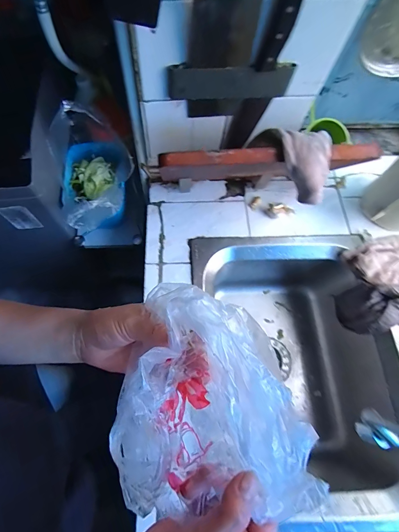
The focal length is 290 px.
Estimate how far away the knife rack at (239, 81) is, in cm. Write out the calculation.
Edge pixels: (167, 83), (290, 81)
Physical span ≈ 19.6 cm
Apparent span = √((290 − 167)² + (83 − 81)²) = 123 px
Distance = focal length × physical span ÷ apparent span = 290 × 19.6 ÷ 123 = 46.2 cm
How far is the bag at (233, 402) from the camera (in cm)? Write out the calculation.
Edge pixels: (181, 283), (181, 519)
Physical span ≈ 19.8 cm
Apparent span = 519 − 283 = 236 px
Distance = focal length × physical span ÷ apparent span = 290 × 19.8 ÷ 236 = 24.3 cm
